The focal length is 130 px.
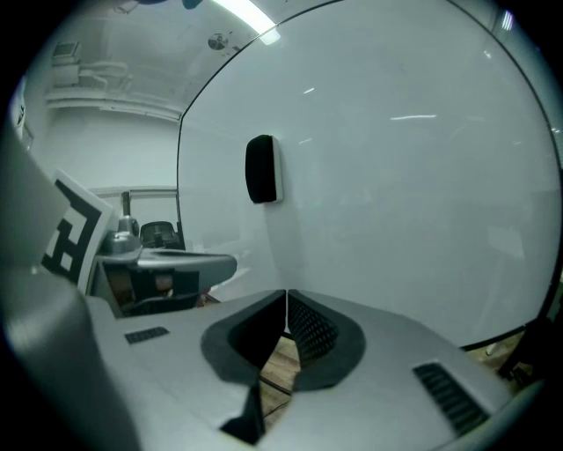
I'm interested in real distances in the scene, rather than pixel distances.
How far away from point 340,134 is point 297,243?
178 mm

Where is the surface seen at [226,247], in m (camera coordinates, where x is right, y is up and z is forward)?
(-0.149, -0.062, 0.327)

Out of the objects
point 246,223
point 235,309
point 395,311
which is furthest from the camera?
point 246,223

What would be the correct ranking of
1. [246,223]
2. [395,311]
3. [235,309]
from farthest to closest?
[246,223] → [395,311] → [235,309]

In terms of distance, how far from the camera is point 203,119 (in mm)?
354

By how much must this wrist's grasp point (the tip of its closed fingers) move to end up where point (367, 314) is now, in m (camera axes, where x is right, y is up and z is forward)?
(0.052, 0.004, -0.050)

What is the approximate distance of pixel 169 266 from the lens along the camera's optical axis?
0.260ft

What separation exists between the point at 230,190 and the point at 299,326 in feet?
0.957

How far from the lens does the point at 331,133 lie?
0.544 feet

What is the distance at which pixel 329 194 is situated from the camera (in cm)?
18.0

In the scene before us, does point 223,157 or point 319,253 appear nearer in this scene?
point 319,253

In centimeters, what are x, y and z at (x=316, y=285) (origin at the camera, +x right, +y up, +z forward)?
(5.4, -10.3, 20.6)

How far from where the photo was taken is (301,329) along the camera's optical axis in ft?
0.259

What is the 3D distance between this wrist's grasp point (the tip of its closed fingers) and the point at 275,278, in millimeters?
153

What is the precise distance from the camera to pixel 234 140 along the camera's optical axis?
0.273 meters

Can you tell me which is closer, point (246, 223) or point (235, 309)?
point (235, 309)

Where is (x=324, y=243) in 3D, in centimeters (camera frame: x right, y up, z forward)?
(6.0, -2.9, 19.2)

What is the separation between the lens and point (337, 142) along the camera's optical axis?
0.537 ft

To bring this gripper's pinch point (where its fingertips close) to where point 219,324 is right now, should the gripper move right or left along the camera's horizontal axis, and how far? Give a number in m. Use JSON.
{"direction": "left", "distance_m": 0.025}

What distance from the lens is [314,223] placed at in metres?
0.196

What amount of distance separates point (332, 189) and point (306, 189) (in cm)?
3.9

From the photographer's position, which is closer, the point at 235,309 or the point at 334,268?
the point at 235,309

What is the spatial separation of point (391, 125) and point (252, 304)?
247mm

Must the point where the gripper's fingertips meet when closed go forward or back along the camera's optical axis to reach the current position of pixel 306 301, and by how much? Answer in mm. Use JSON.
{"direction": "back", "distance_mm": 27}

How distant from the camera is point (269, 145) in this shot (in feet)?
0.612

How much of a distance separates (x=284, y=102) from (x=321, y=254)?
27.7 cm

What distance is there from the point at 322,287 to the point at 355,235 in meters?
0.100
